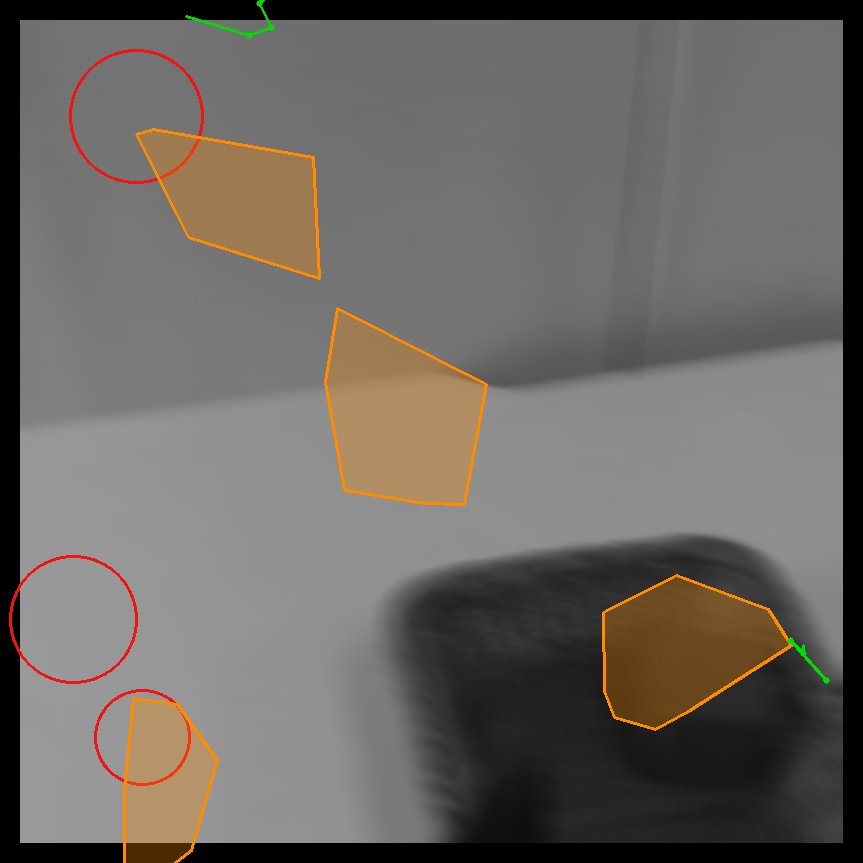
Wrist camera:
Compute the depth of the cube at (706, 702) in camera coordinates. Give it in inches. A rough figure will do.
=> 21 inches.
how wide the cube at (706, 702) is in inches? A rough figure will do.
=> 3 inches.
